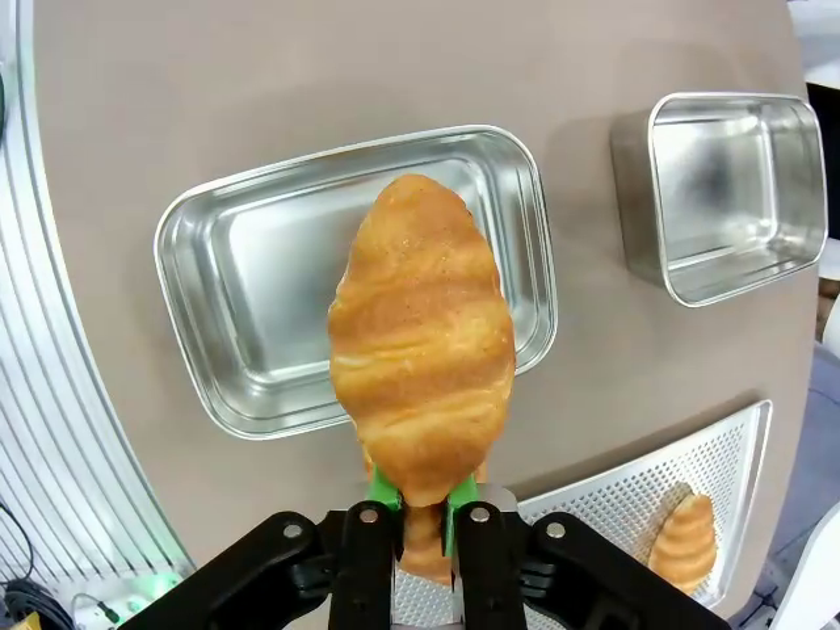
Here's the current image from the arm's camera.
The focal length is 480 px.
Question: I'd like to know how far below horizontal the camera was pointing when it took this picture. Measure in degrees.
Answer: 72 deg.

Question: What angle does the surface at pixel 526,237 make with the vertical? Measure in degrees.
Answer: 13 deg.

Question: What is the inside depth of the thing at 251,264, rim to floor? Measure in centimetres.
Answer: 5 cm.

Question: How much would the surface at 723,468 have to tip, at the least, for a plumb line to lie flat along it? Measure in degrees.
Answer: 89 deg.

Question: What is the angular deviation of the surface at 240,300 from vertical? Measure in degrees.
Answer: 81 deg.

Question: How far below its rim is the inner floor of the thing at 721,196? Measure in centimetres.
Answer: 5 cm.

